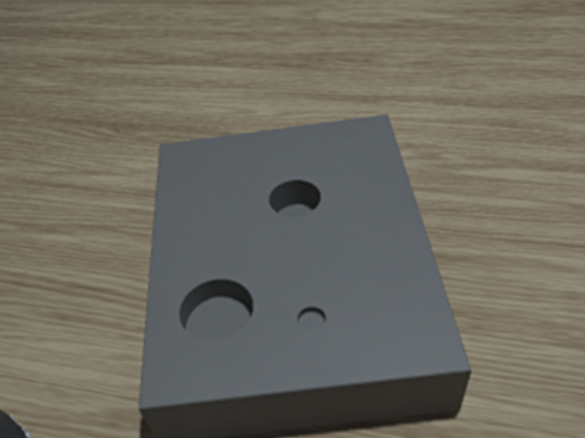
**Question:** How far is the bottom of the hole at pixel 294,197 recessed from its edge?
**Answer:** approximately 17 millimetres

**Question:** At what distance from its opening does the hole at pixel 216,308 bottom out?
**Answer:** approximately 12 millimetres

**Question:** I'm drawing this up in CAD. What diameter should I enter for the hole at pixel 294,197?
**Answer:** approximately 25 millimetres

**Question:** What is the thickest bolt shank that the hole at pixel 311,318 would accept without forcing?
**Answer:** approximately 12 millimetres

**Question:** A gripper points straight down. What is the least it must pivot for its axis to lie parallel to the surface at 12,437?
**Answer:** approximately 45°

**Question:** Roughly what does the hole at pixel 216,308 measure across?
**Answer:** approximately 32 millimetres

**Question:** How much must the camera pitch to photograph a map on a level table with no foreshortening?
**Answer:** approximately 44°

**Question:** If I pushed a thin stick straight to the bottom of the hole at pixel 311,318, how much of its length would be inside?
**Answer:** approximately 4 millimetres

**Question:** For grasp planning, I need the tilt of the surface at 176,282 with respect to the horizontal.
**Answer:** approximately 0°

